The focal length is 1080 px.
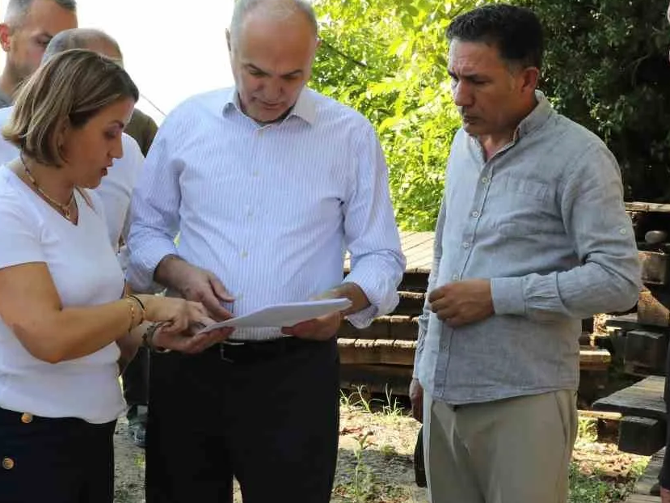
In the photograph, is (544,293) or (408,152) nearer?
(544,293)

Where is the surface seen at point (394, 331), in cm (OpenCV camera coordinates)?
(40, 54, 738)

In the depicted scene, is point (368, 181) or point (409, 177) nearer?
point (368, 181)

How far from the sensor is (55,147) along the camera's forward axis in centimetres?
259

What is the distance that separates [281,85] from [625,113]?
19.8ft

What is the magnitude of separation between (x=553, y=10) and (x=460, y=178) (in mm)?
6116

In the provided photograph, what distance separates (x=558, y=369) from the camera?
323 centimetres

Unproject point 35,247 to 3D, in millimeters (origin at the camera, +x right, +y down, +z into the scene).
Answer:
(-707, -10, 2518)

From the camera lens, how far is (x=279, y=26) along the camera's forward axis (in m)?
3.08

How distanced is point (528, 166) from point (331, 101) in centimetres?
64

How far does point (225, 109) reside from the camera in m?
3.29

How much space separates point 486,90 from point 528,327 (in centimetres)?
71

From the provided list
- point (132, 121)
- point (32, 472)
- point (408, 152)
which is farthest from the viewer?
point (408, 152)

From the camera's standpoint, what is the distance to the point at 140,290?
355cm

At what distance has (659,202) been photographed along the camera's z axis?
8.05 metres

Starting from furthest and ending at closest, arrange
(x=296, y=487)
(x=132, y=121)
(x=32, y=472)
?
(x=132, y=121) → (x=296, y=487) → (x=32, y=472)

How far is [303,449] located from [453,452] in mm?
535

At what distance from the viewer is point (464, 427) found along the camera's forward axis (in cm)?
329

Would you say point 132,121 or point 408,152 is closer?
point 132,121

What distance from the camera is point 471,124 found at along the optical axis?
10.9 feet

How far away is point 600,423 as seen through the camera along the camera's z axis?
266 inches

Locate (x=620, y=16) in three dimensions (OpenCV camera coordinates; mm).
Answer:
(2277, -1880, 8744)

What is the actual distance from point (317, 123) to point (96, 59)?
0.82m
